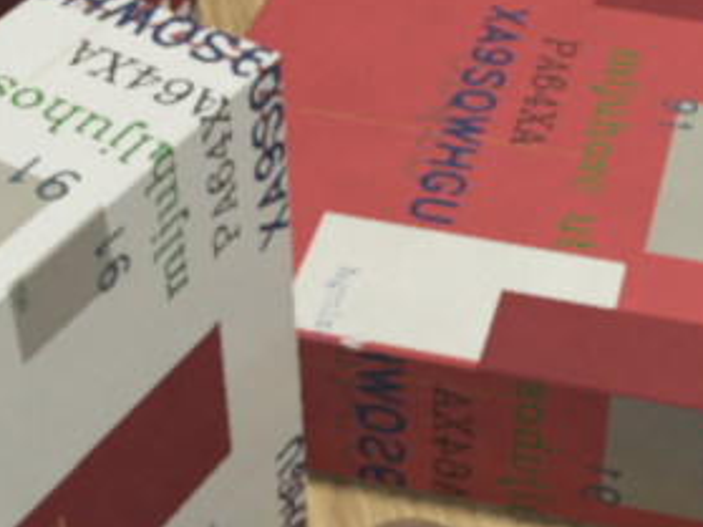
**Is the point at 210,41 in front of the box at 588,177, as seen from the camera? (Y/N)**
Y

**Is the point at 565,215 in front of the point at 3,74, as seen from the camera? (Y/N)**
N

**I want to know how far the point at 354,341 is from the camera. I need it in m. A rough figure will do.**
0.49

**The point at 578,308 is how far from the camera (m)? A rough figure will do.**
0.49

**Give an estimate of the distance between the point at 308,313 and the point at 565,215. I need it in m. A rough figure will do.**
0.08

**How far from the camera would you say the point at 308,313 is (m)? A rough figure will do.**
0.50

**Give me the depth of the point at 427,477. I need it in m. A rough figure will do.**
0.51

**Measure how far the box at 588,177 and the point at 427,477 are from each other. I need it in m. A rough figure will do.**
0.10

